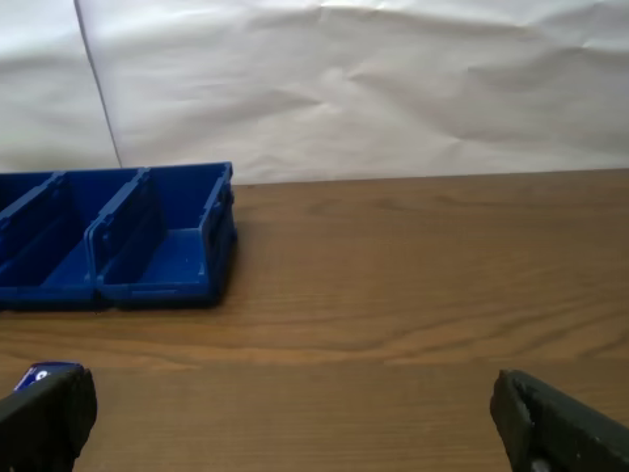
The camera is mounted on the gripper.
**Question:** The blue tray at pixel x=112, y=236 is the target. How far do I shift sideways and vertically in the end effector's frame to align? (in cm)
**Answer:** 16.8 cm left, 10.2 cm down.

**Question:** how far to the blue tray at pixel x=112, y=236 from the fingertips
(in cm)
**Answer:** 32.3 cm.

